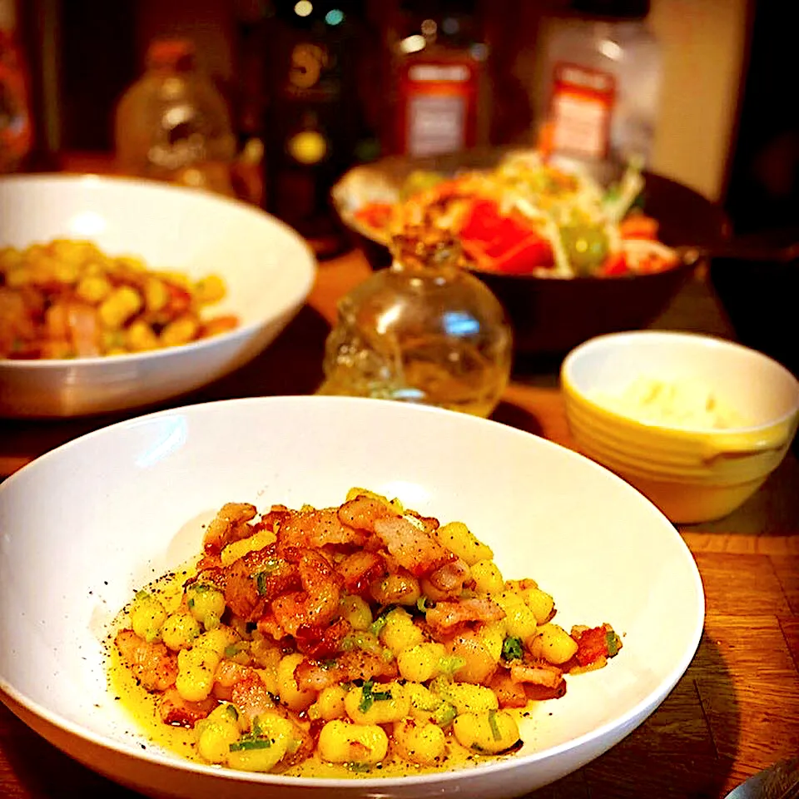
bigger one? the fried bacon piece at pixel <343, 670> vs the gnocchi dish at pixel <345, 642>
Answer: gnocchi dish
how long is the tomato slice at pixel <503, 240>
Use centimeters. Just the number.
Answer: 5.1
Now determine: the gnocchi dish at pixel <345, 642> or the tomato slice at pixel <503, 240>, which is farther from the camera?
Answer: tomato slice
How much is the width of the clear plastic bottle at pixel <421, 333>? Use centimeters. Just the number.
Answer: 8.1
